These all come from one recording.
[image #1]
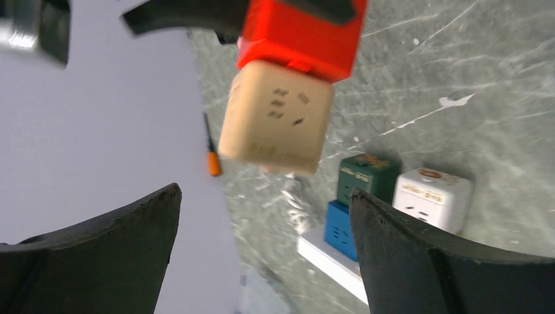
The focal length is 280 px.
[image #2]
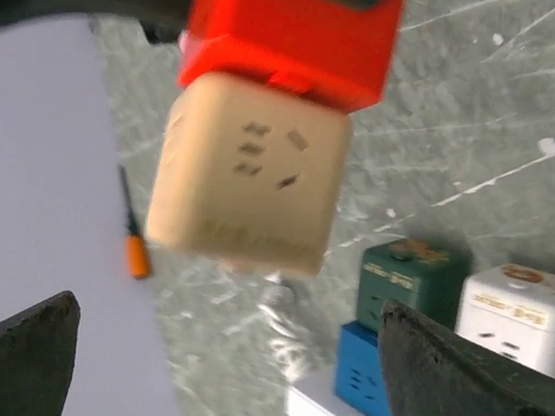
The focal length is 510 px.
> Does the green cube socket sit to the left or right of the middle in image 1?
right
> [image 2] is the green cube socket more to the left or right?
right
